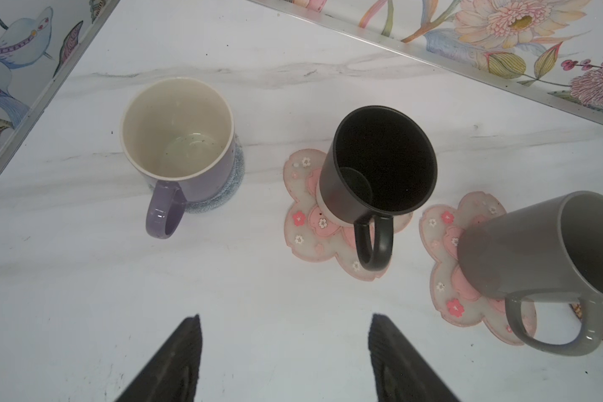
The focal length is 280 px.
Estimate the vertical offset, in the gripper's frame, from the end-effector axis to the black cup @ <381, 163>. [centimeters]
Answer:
down: 3.3
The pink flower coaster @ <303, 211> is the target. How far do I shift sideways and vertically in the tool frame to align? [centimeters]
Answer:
right: 1.7; down: 8.6
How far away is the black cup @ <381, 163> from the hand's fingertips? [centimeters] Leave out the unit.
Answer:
22.1
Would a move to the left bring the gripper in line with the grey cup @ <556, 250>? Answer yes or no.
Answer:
No
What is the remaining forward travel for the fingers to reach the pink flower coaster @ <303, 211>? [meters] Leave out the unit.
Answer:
0.195
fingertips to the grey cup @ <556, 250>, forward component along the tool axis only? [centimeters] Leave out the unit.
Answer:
10.2
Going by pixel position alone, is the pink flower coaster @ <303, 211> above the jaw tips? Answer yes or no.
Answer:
Yes
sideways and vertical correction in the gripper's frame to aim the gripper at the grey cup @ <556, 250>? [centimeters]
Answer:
right: 20.1; down: 5.6
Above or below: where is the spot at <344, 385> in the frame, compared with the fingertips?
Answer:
Below
